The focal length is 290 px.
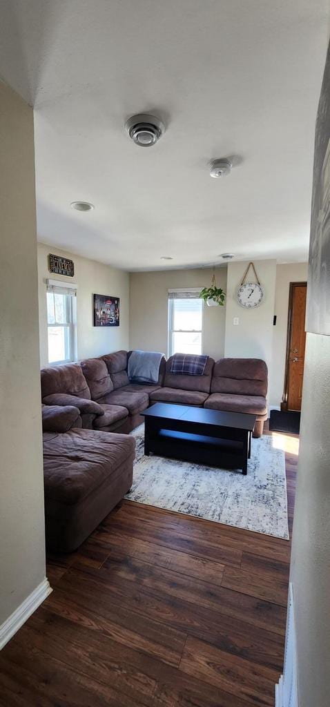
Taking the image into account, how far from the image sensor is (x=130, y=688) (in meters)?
1.16

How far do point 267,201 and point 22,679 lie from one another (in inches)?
117

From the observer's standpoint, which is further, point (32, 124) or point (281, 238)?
point (281, 238)

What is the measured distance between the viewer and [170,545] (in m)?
1.91

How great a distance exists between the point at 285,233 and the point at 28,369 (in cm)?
276

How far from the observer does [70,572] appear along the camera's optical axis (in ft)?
5.60

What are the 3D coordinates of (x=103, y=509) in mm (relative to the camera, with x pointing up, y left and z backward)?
(-1098, 434, -2064)

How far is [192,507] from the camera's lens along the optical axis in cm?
230

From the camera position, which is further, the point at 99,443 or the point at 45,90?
the point at 99,443

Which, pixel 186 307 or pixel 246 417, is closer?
pixel 246 417

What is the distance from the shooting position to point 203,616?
1452mm

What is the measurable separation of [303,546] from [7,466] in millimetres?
1187

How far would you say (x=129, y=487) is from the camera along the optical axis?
246cm

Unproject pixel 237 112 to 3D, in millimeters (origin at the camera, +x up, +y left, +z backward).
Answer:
(1054, -319, -1288)

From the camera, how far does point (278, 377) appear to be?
188 inches

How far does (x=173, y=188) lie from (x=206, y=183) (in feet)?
0.75

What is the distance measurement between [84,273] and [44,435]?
252 centimetres

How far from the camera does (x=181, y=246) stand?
3533 millimetres

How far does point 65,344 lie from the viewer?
4035 mm

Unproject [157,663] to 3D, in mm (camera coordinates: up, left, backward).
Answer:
(-1315, 34, -1249)

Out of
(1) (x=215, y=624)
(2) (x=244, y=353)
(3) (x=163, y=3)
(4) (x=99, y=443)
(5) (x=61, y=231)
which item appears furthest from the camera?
(2) (x=244, y=353)

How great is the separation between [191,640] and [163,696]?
9.6 inches

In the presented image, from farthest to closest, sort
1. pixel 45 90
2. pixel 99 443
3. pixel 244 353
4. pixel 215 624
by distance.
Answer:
pixel 244 353
pixel 99 443
pixel 215 624
pixel 45 90
